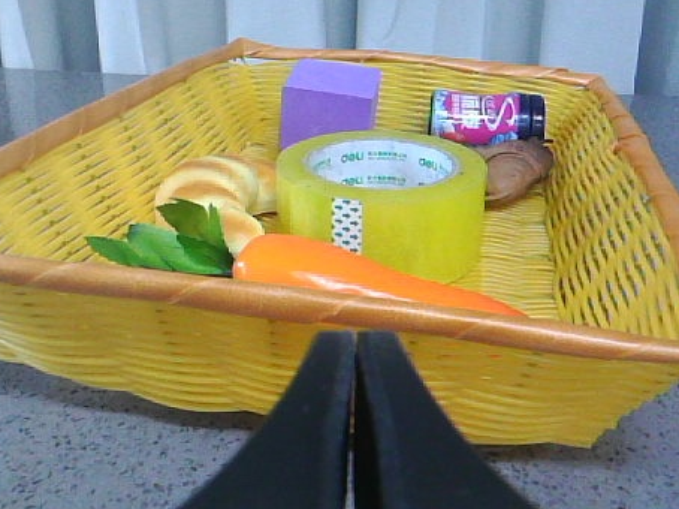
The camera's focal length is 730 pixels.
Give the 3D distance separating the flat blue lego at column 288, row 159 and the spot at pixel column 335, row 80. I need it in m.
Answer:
I can't find the flat blue lego in this picture.
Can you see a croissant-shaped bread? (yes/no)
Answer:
yes
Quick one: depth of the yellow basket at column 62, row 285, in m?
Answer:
I'd say 0.230 m.
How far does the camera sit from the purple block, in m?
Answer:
The depth is 0.467 m.
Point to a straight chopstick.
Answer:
I can't tell, because I don't see any straight chopstick.
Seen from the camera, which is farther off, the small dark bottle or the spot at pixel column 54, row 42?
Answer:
The spot at pixel column 54, row 42 sits farther back.
